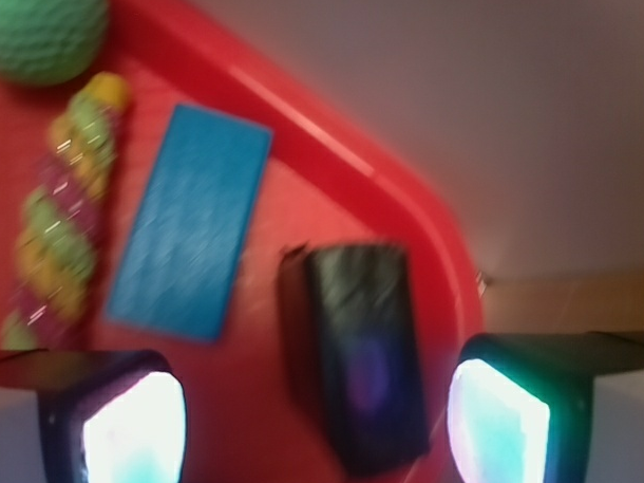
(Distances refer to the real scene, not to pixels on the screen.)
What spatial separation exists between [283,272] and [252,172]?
29 mm

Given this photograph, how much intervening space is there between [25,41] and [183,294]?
0.08 metres

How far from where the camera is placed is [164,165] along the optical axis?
0.291 feet

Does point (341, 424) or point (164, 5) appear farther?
point (164, 5)

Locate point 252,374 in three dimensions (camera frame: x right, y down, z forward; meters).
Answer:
(-0.020, 0.039, 0.101)

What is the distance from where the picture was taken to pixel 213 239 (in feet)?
0.29

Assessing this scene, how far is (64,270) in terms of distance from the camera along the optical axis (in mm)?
77

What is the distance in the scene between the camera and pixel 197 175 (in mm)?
91

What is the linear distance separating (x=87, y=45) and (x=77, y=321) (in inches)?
2.95

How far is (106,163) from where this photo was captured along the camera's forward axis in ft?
0.29

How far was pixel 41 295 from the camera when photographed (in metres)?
0.07

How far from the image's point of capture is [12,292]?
0.09 meters

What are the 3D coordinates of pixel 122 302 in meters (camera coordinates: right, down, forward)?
(-0.048, 0.015, 0.080)

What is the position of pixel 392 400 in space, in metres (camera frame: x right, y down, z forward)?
(0.013, 0.030, 0.065)

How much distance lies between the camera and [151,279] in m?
0.08

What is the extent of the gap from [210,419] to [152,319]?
0.117 feet

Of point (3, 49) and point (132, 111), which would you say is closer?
point (3, 49)

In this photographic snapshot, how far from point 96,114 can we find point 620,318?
141 mm

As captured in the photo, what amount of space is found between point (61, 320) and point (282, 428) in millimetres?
67

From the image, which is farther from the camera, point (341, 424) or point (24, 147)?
point (24, 147)

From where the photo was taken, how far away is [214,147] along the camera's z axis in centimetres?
9.4
